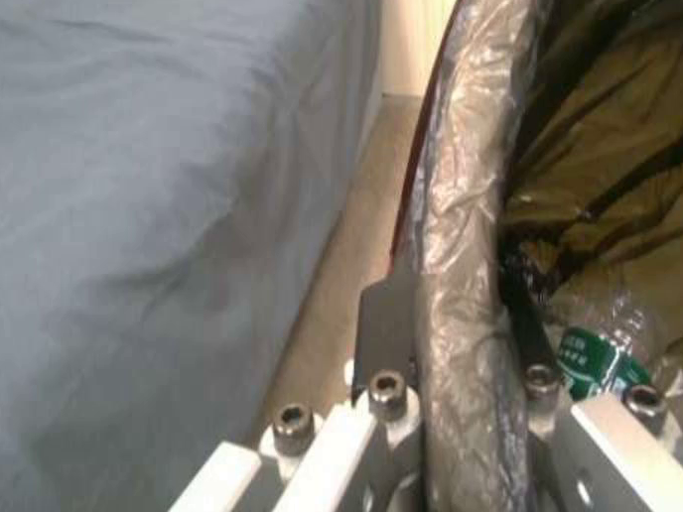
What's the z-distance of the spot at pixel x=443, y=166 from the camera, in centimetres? Its depth is about 10.9 centimetres.
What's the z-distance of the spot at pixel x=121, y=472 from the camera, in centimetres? Its depth is about 33.7 centimetres.
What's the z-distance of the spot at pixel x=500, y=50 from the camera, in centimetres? Its depth is about 11.2 centimetres.
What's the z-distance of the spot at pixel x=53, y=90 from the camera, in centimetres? Its depth is about 49.1 centimetres.
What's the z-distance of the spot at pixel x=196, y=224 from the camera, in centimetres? Its depth is about 39.2 centimetres.
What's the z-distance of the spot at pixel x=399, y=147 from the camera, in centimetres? Its depth is about 87.2 centimetres.
